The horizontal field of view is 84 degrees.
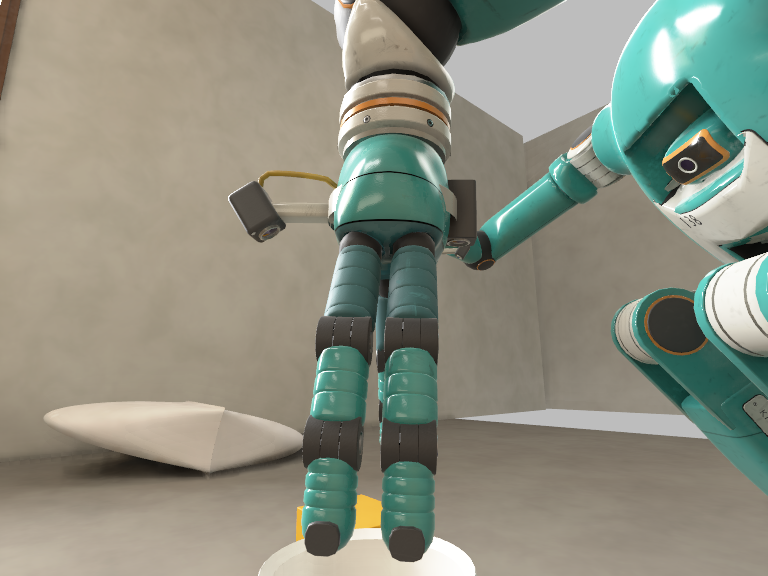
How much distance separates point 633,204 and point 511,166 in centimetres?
126.5

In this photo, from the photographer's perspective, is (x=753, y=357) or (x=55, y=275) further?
(x=55, y=275)

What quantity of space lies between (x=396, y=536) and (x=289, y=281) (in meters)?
2.592

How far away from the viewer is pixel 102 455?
1810 millimetres

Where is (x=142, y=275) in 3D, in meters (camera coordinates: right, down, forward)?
(-1.197, -0.062, 2.109)

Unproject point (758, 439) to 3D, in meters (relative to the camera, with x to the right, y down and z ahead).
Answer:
(0.472, 0.191, 0.537)

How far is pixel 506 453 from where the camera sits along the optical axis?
69.99 inches

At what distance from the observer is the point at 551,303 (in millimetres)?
4543

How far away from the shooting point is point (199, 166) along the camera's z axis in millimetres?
2388

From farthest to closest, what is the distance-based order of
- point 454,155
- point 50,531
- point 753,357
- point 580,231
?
1. point 580,231
2. point 454,155
3. point 50,531
4. point 753,357

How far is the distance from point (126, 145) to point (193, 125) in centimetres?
38.8

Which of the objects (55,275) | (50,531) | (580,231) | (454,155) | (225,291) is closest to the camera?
(50,531)

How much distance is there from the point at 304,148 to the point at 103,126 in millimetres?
1158

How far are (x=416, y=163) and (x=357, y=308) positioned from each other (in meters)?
0.073

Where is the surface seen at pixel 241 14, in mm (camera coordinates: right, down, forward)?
(-915, -1756, 2733)

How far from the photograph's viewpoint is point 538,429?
8.567 feet

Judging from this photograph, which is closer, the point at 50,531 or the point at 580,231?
the point at 50,531

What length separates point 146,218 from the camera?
7.103 feet

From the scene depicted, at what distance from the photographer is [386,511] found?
120 mm

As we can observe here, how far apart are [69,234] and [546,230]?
4.264 meters

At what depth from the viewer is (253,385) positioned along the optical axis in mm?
2380

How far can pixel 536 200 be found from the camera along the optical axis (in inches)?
34.70

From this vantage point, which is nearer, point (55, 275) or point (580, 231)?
point (55, 275)
